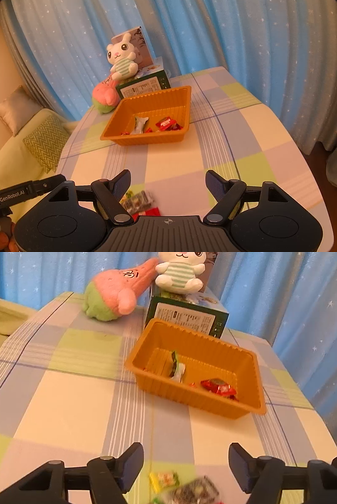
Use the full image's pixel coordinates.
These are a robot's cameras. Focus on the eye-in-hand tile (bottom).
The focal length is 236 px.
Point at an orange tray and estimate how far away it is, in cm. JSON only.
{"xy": [159, 392], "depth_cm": 44.8}
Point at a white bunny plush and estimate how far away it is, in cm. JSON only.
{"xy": [180, 266], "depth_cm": 52.7}
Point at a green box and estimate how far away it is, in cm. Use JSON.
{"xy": [189, 316], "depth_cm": 57.5}
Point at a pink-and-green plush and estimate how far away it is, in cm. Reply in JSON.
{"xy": [114, 291], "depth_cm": 56.3}
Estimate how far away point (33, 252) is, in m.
0.84
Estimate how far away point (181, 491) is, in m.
0.30
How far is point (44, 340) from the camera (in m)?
0.47
